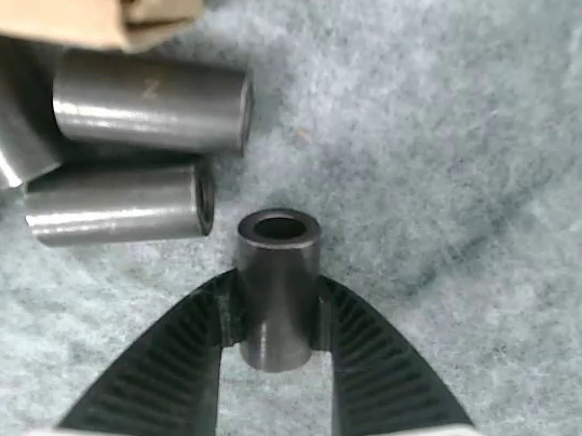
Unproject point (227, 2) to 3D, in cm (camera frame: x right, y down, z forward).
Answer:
(-1.3, -4.3, 9.7)

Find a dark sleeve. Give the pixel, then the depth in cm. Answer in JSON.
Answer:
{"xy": [279, 258], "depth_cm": 9.9}

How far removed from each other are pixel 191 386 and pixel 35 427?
0.080m

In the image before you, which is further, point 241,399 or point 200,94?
point 241,399

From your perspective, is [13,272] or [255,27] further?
[13,272]

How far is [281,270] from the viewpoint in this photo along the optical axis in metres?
0.100

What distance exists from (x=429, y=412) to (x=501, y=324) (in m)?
0.052

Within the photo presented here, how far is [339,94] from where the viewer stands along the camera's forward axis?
0.104m

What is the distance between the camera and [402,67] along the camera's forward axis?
0.331 feet

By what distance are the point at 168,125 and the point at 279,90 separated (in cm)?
2.6

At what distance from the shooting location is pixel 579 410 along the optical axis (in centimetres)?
13.4

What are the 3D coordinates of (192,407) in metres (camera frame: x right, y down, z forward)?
(-0.017, 0.033, 0.085)

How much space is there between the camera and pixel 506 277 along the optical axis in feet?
0.387

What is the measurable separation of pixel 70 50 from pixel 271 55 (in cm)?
3.8

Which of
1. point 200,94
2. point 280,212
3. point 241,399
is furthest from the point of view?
point 241,399

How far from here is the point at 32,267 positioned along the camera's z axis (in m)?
0.122

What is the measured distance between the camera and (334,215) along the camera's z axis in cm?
11.4

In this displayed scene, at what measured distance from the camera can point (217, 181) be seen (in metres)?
0.112
